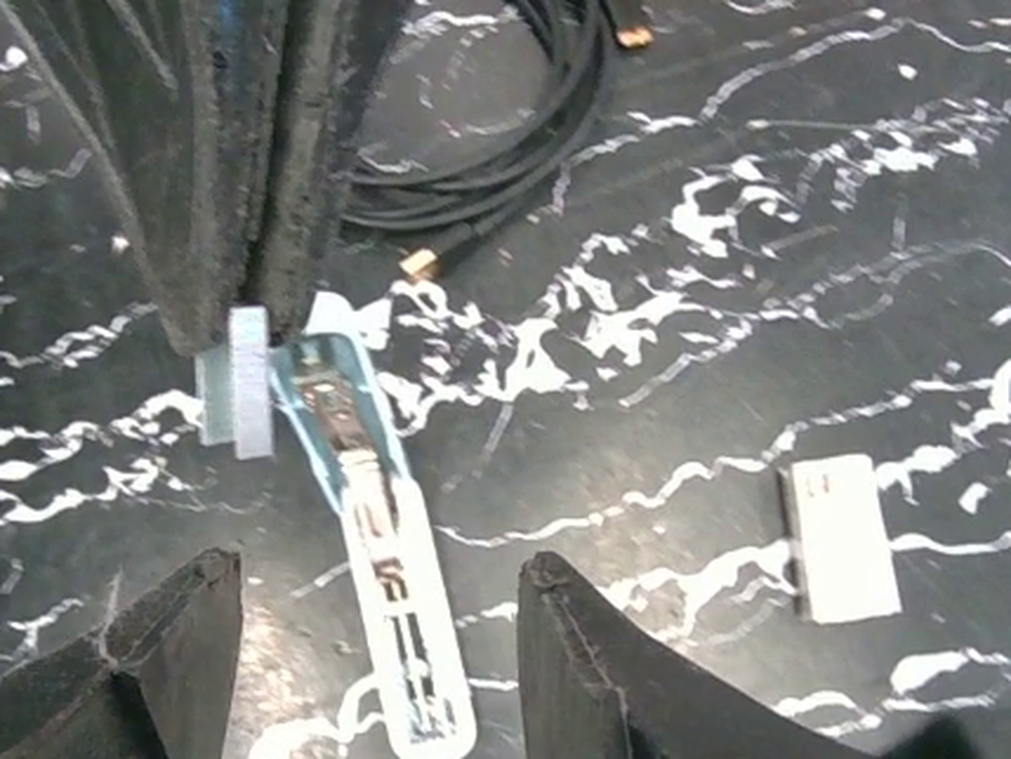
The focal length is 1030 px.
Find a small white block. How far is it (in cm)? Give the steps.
Pixel: (830, 484)
Edges: (829, 457), (853, 618)
Apparent size = sqrt((853 - 829)^2 + (618 - 457)^2) = 163 px
Physical size: about 5.5 cm
Distance from the camera = focal length * physical size / apparent size = 1030 * 5.5 / 163 = 34.8 cm
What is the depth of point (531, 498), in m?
0.38
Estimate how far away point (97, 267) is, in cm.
41.1
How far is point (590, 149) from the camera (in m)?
0.40
